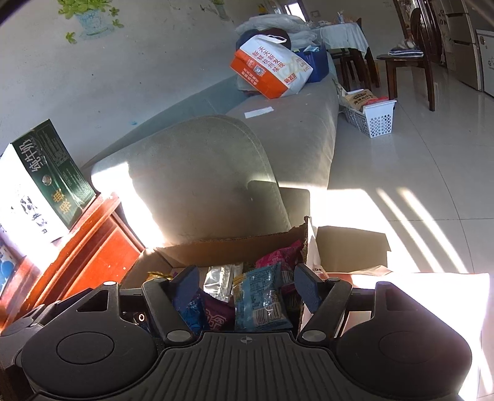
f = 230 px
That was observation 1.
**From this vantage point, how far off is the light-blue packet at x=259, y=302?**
The light-blue packet at x=259, y=302 sits about 0.220 meters away.

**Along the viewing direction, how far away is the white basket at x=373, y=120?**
Around 1.069 meters.

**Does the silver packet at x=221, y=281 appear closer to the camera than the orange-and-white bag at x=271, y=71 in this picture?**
yes

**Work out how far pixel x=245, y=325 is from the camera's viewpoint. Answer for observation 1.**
Maybe 0.212 meters.

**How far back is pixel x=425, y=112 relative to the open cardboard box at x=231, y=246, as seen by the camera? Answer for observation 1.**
It's 0.852 meters deeper.

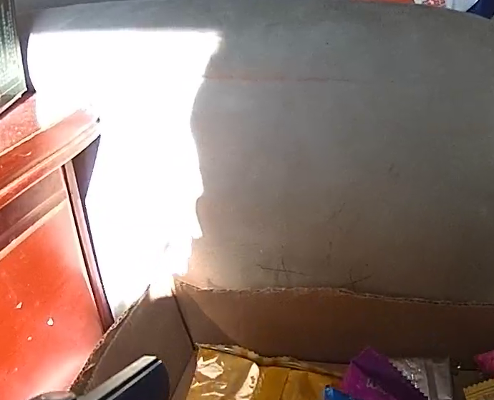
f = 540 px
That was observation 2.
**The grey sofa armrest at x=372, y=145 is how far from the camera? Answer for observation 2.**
It's about 0.284 meters away.

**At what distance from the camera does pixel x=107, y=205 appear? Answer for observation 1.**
Looks like 0.369 meters.

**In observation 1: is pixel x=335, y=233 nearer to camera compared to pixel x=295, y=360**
no

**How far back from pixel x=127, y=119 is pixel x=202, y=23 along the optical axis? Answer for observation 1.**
Pixel x=202, y=23 is 0.340 meters farther back.

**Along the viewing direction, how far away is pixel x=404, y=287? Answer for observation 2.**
The depth is 0.313 meters.

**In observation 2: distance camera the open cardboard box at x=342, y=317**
Looks like 0.320 meters.

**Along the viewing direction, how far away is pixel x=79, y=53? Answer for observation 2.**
I'd say 0.337 meters.

